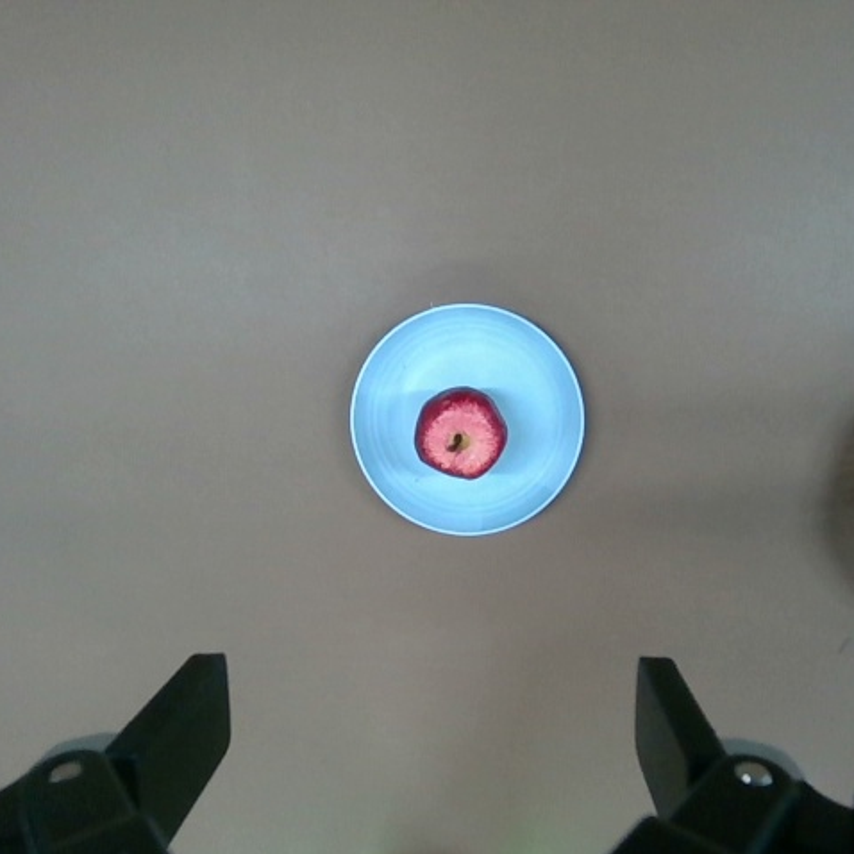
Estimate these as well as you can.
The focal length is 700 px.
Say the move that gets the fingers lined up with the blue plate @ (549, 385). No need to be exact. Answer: In the wrist camera view, aligning the jaws with the blue plate @ (549, 385) takes a move of 7 cm to the right and 7 cm up.
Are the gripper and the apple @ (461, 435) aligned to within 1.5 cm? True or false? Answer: False
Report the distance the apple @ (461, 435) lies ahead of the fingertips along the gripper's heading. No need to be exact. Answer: The forward distance from the fingertips along the approach axis to the apple @ (461, 435) is 37 cm.
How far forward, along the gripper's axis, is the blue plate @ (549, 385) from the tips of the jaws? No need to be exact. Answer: For the fingertips to be even with the blue plate @ (549, 385), the arm must advance 44 cm.
